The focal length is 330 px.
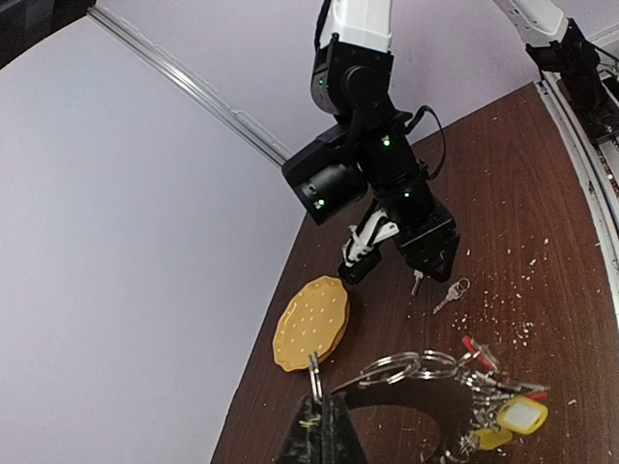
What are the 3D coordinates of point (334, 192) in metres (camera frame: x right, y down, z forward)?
(0.014, -0.045, 0.296)

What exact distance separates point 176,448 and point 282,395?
27.7 centimetres

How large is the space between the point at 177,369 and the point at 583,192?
0.775m

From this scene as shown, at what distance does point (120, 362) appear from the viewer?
0.537 m

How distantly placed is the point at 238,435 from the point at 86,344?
0.352 m

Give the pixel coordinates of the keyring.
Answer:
(411, 367)

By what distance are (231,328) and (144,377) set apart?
233 millimetres

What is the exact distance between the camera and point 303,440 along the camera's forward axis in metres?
0.067

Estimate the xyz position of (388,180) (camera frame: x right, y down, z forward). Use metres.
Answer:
(0.068, -0.060, 0.310)

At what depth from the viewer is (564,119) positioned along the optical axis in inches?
15.70

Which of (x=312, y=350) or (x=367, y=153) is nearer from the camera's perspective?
(x=367, y=153)

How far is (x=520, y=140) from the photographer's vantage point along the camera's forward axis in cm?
45.8

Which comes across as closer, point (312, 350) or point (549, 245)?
point (549, 245)

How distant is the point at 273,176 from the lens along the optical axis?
37.02 inches

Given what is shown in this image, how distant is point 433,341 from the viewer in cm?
38.6

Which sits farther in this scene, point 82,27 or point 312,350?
point 82,27

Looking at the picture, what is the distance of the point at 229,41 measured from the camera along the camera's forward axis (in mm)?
688

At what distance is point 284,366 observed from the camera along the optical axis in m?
0.554

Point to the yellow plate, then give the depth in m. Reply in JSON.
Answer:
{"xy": [311, 324], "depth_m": 0.597}
